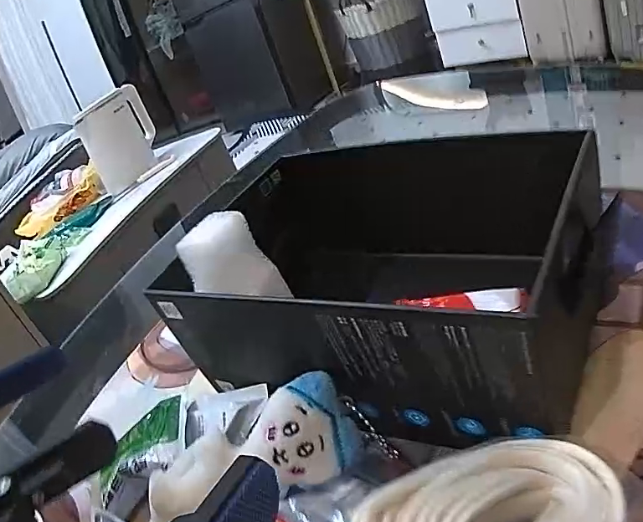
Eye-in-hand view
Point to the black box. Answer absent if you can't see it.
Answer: (x=426, y=278)
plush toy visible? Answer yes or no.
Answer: Yes.
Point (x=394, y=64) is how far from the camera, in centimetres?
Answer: 203.8cm.
